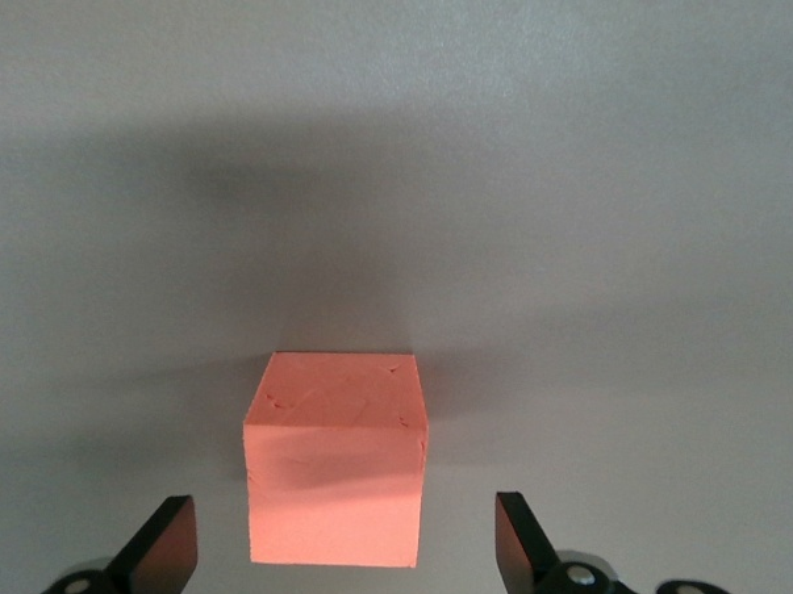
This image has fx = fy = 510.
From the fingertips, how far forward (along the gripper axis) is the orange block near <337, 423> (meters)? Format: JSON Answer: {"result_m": 0.013}
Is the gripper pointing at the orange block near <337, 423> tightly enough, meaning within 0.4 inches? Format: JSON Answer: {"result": false}
